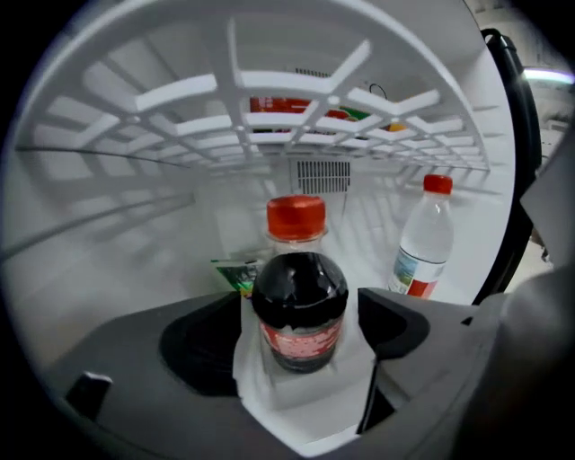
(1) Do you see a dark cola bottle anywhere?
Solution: Yes
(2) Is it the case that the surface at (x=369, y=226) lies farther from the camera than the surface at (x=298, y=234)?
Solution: Yes
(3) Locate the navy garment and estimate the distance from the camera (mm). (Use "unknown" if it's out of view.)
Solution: unknown
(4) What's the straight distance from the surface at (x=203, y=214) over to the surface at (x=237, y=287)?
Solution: 91 mm
